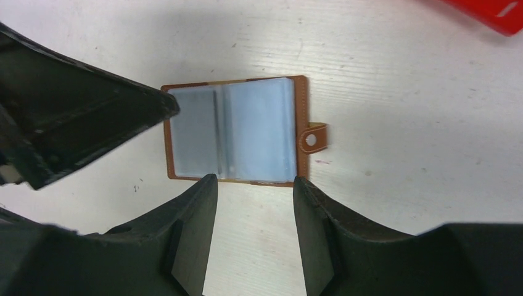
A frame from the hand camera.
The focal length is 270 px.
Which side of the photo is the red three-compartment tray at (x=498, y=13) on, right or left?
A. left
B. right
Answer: B. right
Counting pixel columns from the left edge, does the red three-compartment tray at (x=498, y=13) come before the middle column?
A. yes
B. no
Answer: B. no
